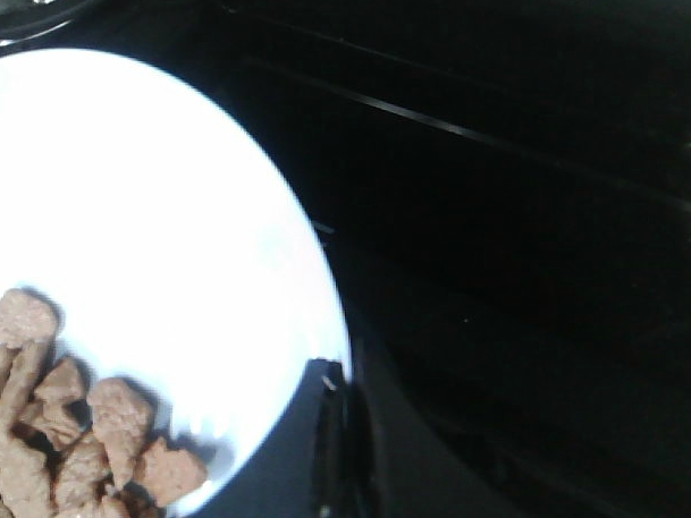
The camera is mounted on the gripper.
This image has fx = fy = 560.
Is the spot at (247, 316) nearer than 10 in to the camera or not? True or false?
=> True
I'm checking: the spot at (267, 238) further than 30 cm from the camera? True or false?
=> False
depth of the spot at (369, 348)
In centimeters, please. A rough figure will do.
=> 19 cm
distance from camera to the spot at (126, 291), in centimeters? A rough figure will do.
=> 15 cm
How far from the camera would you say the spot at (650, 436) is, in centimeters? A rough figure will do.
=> 17 cm
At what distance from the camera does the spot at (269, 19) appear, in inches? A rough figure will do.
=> 10 in
